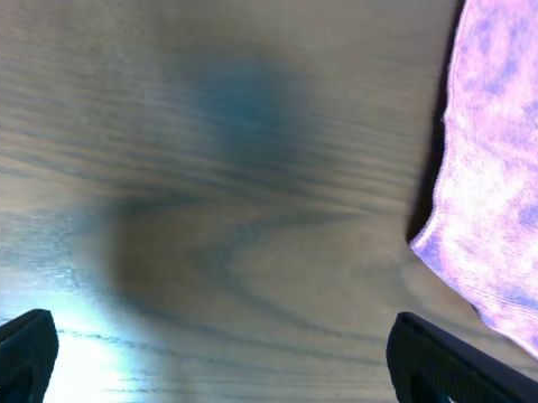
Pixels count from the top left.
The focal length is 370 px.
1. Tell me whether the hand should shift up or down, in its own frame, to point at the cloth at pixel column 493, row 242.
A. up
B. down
B
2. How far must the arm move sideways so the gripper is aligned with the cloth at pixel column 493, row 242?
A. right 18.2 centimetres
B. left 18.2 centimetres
A
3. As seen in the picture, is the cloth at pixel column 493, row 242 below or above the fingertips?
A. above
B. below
A
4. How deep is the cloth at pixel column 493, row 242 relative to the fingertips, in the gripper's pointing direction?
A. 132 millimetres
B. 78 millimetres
A
